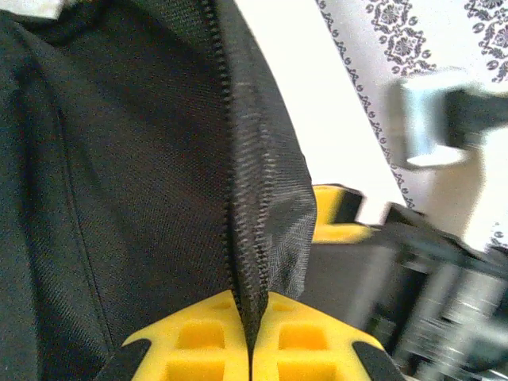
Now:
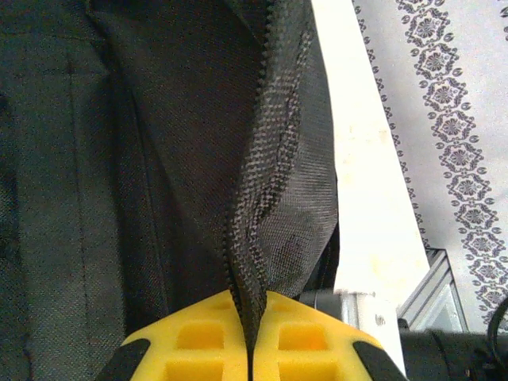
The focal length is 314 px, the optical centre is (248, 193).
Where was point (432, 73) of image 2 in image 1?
[403, 57]
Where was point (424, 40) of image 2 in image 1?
[390, 26]
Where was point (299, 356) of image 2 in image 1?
on the gripper
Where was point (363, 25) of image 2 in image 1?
[330, 18]
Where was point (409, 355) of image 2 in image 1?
hidden
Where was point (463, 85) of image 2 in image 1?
[434, 66]
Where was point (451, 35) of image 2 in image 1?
[415, 18]
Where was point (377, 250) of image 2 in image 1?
hidden
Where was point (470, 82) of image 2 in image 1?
[440, 63]
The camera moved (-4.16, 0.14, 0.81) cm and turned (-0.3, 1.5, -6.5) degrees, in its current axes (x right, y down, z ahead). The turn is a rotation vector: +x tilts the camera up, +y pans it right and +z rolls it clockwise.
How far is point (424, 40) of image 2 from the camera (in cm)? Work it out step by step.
In image 1: (390, 26)
Lens distortion: small
Without the rotation = (390, 26) rotated by (0.3, -1.5, 6.5) degrees = (398, 42)
Shift in x = 398 - 424 = -26 px
Pixels from centre = 398 - 248 = 150 px
Depth = (focal length * move right - pixels from centre * move ahead) / shift = (314 * (-4.16) - 150 * 0.81) / (-26) = (-1306.24 - 121.5) / (-26) = -1427.74 / (-26) = 54.9 cm
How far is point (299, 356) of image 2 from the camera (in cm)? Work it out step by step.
In image 1: it moves with the camera, so can't triangulate
Depth: about 5.9 cm
